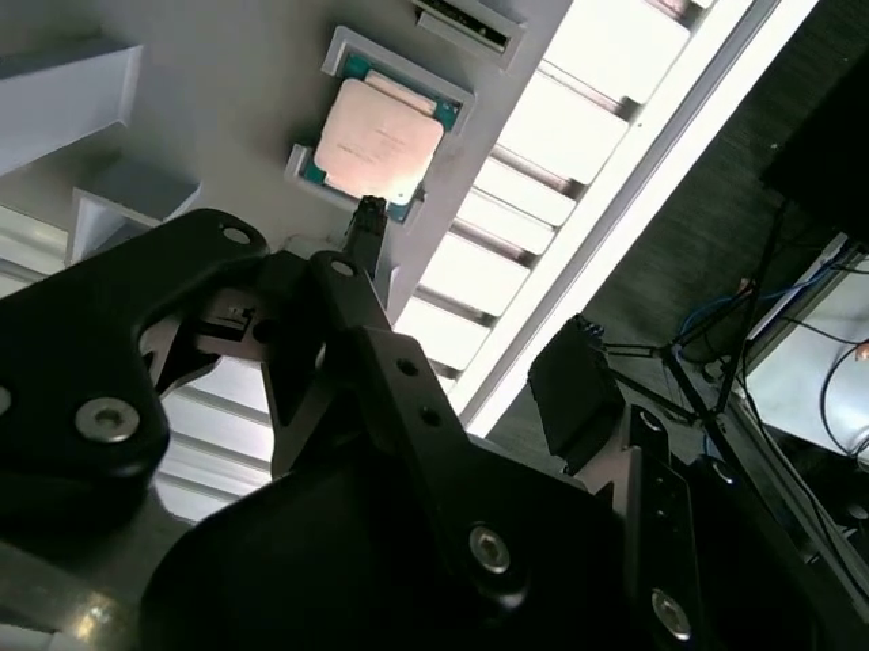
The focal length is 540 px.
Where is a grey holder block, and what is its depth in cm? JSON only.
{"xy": [64, 94], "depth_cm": 17.4}
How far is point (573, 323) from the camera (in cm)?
14.7
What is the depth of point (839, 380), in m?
1.226
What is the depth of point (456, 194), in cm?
23.9
